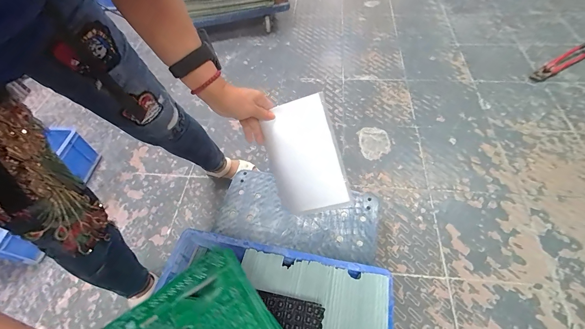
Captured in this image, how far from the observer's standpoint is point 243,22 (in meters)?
1.67

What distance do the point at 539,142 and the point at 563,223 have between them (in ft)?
1.18

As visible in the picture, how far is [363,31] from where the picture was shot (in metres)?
1.66

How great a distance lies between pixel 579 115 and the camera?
3.934ft

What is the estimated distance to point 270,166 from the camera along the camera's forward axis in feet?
3.73

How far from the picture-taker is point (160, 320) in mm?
379

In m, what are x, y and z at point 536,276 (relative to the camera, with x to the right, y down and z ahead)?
(0.750, 0.345, 0.845)

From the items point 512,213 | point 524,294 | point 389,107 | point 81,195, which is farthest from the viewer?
point 389,107

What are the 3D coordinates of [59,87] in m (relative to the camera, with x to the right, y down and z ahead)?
(-0.436, -0.145, 0.515)

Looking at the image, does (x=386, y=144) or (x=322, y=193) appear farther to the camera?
(x=386, y=144)

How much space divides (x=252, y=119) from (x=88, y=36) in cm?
31.0

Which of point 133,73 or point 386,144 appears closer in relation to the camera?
point 133,73

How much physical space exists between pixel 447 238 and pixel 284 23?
1.53 meters

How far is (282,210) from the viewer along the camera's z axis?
847 millimetres

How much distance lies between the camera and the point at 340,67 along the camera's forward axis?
4.796ft

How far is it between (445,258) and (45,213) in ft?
3.36

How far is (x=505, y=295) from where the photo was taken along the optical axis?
2.699 ft

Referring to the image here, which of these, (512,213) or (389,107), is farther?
(389,107)

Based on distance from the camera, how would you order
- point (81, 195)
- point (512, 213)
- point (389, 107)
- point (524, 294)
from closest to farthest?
point (81, 195) < point (524, 294) < point (512, 213) < point (389, 107)

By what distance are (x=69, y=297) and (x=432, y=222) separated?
4.022ft

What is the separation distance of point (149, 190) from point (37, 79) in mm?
665

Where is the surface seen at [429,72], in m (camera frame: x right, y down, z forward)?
(0.701, -0.470, 1.407)

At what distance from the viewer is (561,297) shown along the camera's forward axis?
0.81 metres
